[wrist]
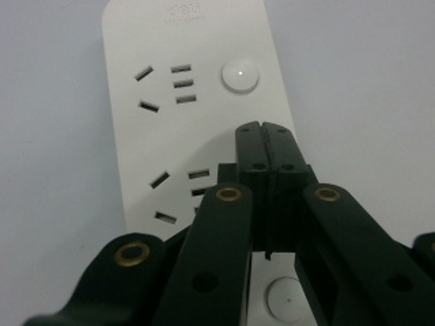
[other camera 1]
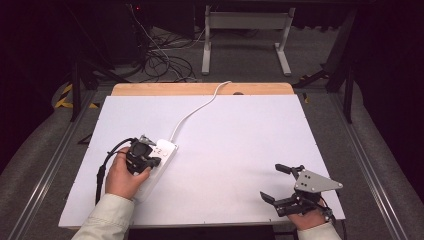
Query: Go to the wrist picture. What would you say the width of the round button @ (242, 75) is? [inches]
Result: 0.6
